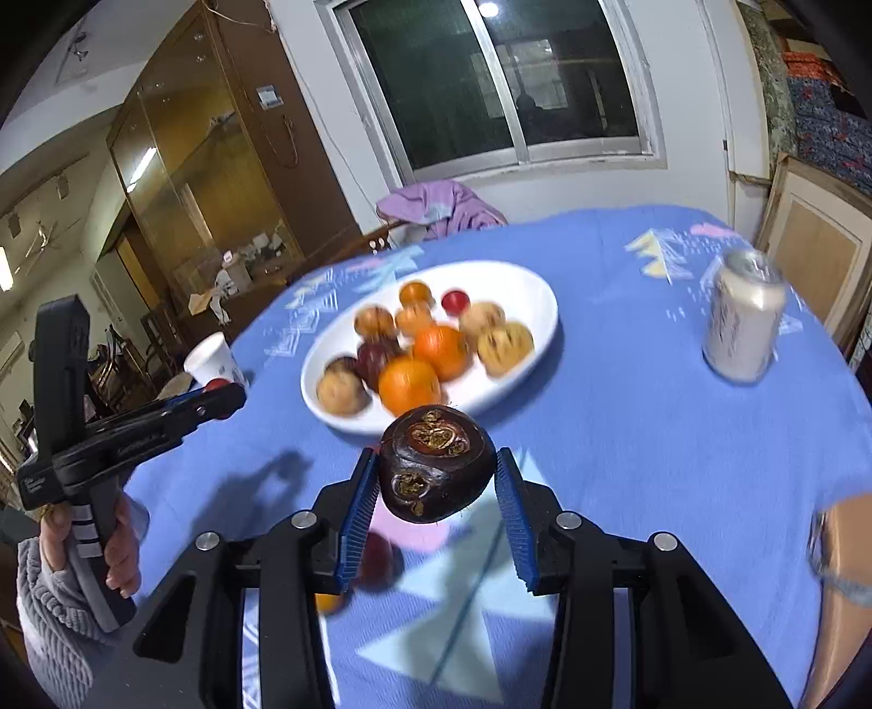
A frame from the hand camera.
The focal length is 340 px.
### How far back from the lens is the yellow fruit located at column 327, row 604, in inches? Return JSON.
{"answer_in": 6.3}

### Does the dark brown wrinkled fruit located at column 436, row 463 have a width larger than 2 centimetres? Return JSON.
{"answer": true}

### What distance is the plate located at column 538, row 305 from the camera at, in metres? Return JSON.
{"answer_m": 0.303}

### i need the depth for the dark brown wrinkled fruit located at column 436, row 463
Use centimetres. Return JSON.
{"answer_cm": 10.8}

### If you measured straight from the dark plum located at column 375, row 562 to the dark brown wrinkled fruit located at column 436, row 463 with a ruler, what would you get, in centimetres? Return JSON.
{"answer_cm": 10.5}

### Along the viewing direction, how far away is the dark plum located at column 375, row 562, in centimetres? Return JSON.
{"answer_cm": 16.8}

